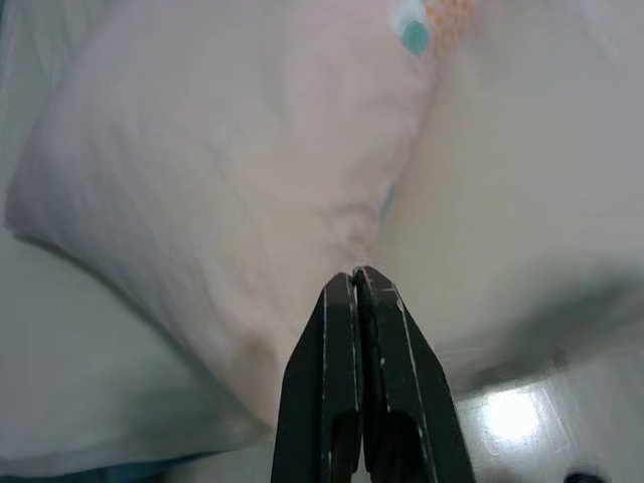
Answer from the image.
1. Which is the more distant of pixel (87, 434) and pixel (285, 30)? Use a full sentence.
Of the two, pixel (87, 434) and pixel (285, 30), the farther is pixel (87, 434).
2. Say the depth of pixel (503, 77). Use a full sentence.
The camera sees pixel (503, 77) at a depth of 36.8cm.
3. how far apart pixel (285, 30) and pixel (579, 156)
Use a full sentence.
Pixel (285, 30) and pixel (579, 156) are 25.6cm apart.
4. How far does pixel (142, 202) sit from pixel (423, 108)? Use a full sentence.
The direct distance between pixel (423, 108) and pixel (142, 202) works out to 20.7cm.
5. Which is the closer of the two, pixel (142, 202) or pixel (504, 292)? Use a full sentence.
Between pixel (142, 202) and pixel (504, 292), the lens is nearest to pixel (142, 202).
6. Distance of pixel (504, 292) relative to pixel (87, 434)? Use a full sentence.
The Euclidean distance from pixel (87, 434) to pixel (504, 292) measures 36.8cm.
